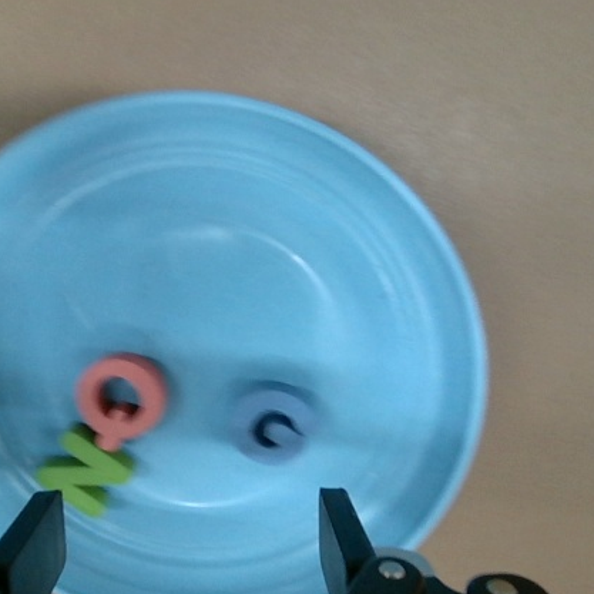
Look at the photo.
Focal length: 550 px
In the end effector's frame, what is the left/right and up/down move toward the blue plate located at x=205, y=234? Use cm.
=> Right 0.4 centimeters; up 8.2 centimeters
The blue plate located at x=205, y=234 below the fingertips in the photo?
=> No
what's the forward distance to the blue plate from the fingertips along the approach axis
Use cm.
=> Roughly 3.9 centimeters
